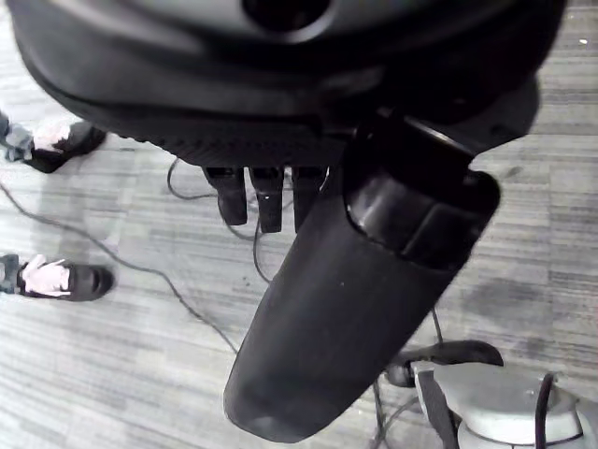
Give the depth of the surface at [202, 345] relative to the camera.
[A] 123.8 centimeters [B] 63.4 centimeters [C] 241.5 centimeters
B
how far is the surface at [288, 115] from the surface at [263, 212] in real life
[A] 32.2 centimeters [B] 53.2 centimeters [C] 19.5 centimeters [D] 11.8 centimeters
D
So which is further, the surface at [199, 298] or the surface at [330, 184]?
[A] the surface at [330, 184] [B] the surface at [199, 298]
B
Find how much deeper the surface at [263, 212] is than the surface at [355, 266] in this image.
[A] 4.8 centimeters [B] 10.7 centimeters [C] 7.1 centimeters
B
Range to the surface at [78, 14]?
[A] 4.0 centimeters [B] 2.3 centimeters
A
